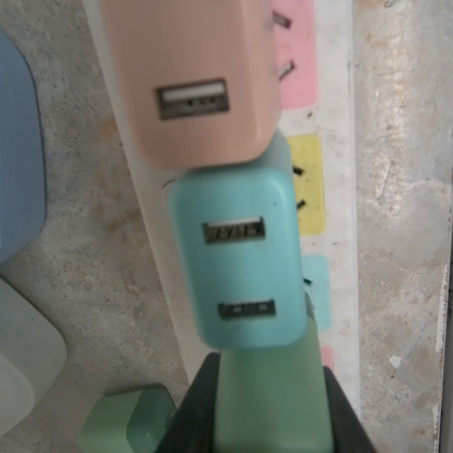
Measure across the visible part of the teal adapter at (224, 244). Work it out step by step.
True size ≈ 2.5 cm
Edges: (178, 249), (299, 236)
Size in the image = sqrt((299 - 178)^2 + (249 - 236)^2) = 122 px
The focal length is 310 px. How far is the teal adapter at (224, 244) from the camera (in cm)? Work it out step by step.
Distance = focal length * true size / size in the image = 310 * 2.5 / 122 = 6.4 cm
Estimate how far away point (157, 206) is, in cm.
11.2
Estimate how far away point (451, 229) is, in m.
0.143
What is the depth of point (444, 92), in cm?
12.2
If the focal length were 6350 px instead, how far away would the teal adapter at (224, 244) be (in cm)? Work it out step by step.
Distance = focal length * true size / size in the image = 6350 * 2.5 / 122 = 130.1 cm
